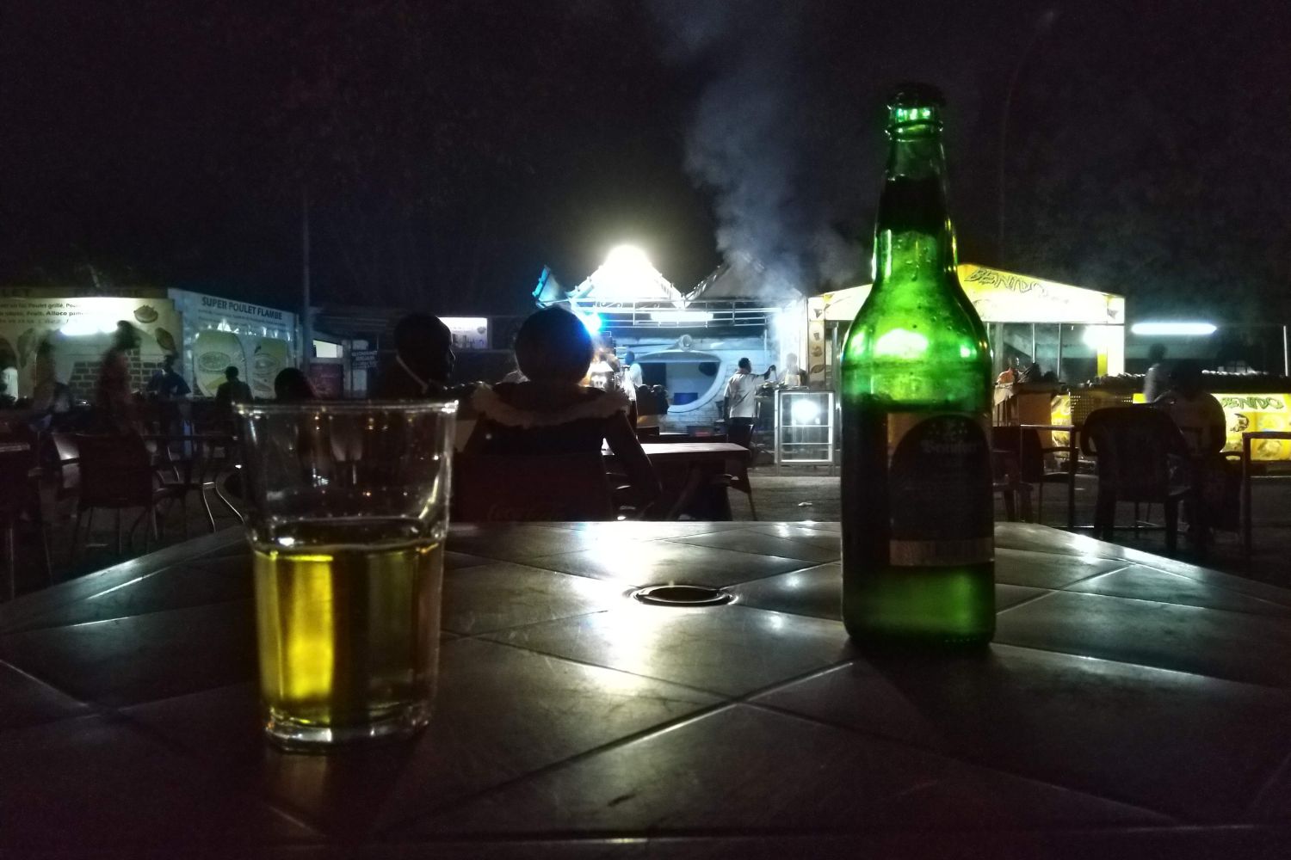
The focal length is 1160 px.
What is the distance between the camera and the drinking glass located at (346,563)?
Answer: 40.4 centimeters
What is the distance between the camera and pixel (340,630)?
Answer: 39.7 centimeters
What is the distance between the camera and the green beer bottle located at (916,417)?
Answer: 47.6 centimeters
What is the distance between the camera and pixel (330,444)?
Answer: 42.1 centimeters
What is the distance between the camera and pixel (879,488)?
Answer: 48.0 centimeters
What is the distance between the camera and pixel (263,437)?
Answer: 41.3 centimeters
